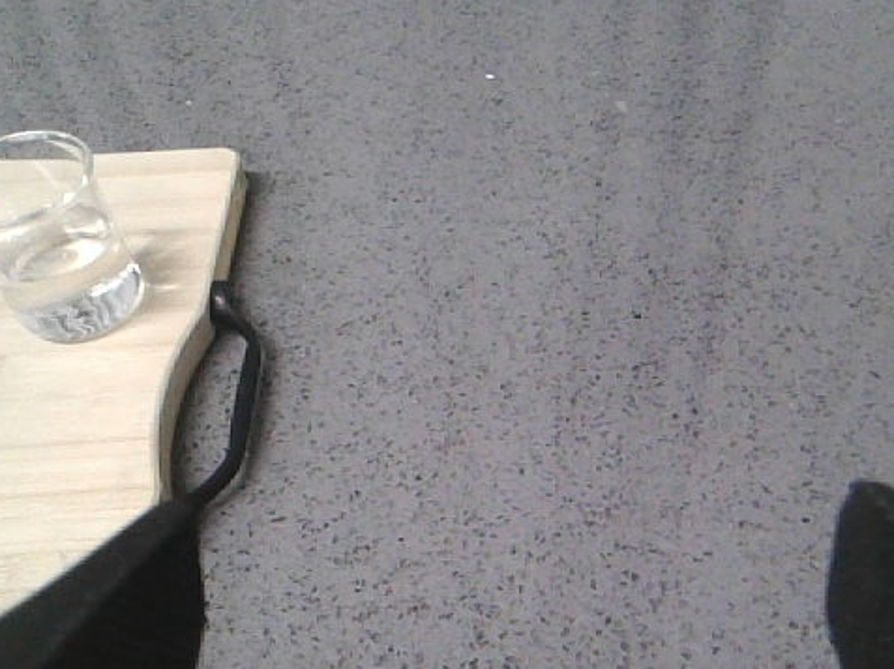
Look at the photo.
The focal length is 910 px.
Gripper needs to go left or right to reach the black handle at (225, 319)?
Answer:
Left
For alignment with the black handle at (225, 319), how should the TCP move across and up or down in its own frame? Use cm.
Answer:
11.1 centimeters left / 5.7 centimeters down
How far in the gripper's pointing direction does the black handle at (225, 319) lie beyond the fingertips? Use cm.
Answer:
Approx. 23.2 centimeters
